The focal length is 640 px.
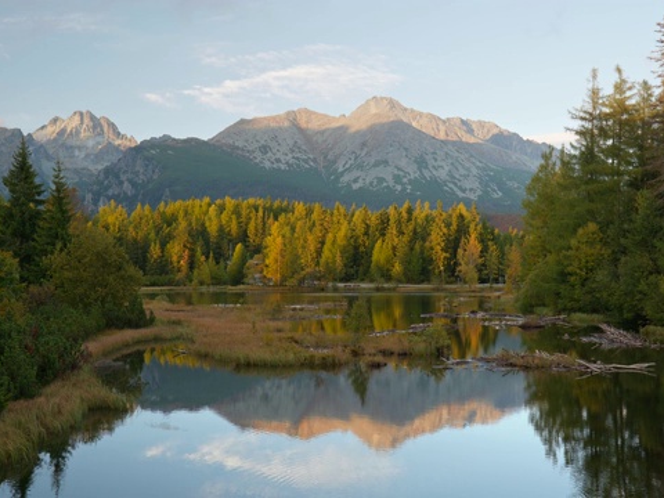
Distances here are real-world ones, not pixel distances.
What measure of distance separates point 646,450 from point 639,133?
163ft

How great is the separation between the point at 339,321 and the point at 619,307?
2687cm

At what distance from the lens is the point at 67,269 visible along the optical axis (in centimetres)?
5124

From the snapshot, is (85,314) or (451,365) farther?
(85,314)

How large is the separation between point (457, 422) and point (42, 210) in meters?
44.7

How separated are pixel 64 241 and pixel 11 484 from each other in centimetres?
4006

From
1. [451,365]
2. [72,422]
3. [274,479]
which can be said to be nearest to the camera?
[274,479]

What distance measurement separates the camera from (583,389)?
33800 mm

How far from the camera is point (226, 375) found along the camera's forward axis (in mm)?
40025

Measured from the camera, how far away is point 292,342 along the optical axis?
159 feet

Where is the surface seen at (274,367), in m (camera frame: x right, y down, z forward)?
(-3.75, 7.73, 42.18)

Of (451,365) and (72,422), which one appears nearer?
(72,422)

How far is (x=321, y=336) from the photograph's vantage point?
49.4 metres

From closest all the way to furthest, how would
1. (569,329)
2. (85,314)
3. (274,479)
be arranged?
(274,479) → (85,314) → (569,329)

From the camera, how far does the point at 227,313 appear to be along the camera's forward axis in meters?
72.5

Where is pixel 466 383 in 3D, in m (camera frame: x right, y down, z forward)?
(7.73, 7.73, 36.84)

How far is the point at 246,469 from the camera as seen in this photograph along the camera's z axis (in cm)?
2290

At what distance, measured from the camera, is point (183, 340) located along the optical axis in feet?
175

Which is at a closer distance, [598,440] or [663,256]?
[598,440]

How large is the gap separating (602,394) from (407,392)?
989 cm

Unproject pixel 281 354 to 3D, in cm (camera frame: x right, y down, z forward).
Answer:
(-338, 709, 4327)

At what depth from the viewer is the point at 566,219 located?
228ft

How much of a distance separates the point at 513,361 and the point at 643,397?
31.7 ft
